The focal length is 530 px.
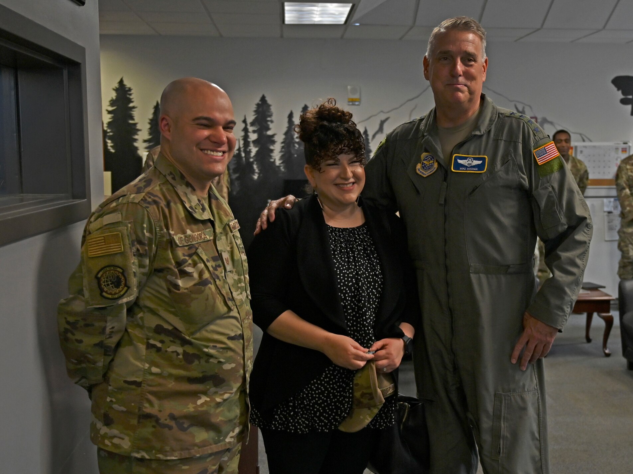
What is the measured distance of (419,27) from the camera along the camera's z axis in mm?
5789

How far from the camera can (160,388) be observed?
1.25 m

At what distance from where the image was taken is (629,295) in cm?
415

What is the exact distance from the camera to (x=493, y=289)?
5.50 feet

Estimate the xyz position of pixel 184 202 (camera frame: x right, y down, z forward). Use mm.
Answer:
(-333, -87, 1326)

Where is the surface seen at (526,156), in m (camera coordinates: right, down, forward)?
(0.67, -0.26, 1.68)

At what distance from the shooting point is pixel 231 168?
6362 millimetres

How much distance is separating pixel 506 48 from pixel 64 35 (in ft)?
19.4

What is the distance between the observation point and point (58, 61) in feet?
5.07

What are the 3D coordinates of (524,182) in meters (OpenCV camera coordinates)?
(0.66, -0.17, 1.66)

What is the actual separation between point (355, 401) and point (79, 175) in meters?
1.10

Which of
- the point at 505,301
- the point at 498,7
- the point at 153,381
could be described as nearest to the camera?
the point at 153,381

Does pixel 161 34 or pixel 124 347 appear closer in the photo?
pixel 124 347

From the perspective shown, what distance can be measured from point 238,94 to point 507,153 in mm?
4974

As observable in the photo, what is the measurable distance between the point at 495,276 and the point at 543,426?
0.51 meters

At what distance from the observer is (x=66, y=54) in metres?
1.49

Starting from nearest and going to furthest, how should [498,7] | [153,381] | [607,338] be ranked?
[153,381] < [607,338] < [498,7]

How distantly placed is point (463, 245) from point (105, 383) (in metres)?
1.10

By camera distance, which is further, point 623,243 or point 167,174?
point 623,243

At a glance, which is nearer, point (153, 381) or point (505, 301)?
point (153, 381)

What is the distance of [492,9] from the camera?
556cm

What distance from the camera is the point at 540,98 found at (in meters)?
6.40

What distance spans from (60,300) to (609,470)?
2.73 meters
